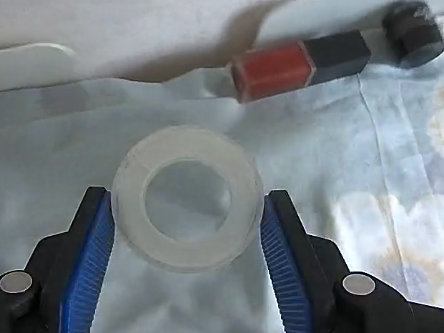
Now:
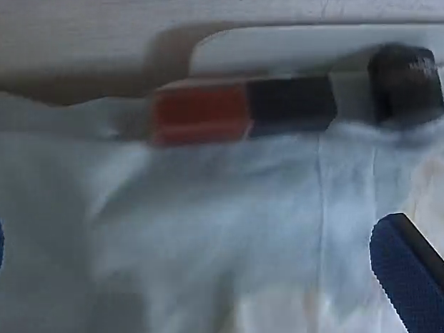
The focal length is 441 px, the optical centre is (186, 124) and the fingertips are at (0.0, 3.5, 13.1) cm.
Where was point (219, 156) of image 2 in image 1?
[292, 100]
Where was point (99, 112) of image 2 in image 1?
[196, 79]
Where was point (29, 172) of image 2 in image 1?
[143, 132]
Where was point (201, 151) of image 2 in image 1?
[277, 99]
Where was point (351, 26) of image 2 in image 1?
out of view
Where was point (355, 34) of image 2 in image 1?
out of view
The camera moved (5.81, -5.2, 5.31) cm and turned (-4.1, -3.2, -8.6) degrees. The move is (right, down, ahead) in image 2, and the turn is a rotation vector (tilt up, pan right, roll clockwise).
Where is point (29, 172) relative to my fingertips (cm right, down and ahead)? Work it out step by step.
Same point in image 1: (143, 132)
Lens distortion: small
Without the rotation = (143, 132) rotated by (4.1, 3.2, 8.6) degrees = (169, 96)
Disparity in x = 169 - 29 = 140 px
Pixels from centre = 169 - 186 = -17 px
Depth = (focal length * move right - pixels from centre * move ahead) / disparity = (441 * 5.81 - (-17) * 5.31) / 140 = (2562.21 - (-90.27)) / 140 = 2652.48 / 140 = 18.9 cm
Right of the camera ≈ -7.1 cm
Down from the camera ≈ 2.2 cm
From the fingertips = (right, down, depth) - fingertips = (-7.1, 2.2, 18.9) - (0.0, 3.5, 13.1) = (-7.1, -1.3, 5.8) cm
Between the fingers? no
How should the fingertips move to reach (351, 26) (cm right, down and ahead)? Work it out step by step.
Same point in image 1: out of view, so can't triangulate
Depth by eye ≈ 20.2 cm
Right of the camera ≈ 8.1 cm
Down from the camera ≈ -4.8 cm
From the fingertips = (right, down, depth) - fingertips = (8.1, -4.8, 20.2) - (0.0, 3.5, 13.1) = (8.1, -8.3, 7.1) cm
Between the fingers? no
